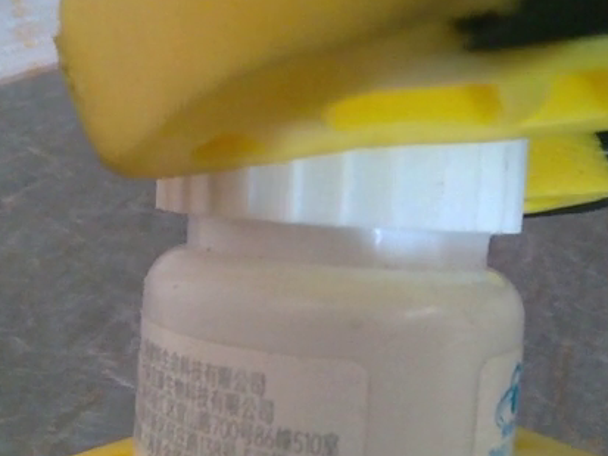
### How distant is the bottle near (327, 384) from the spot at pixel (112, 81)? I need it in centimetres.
3.2 centimeters

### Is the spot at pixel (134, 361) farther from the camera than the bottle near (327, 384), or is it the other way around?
The spot at pixel (134, 361)

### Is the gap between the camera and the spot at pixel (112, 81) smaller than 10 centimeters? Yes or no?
Yes

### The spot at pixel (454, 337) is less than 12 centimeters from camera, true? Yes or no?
Yes

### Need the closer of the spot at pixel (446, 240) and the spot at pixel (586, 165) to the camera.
The spot at pixel (446, 240)

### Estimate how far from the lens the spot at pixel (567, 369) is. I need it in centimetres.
34.2 centimeters

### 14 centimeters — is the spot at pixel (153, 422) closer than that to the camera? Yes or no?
Yes

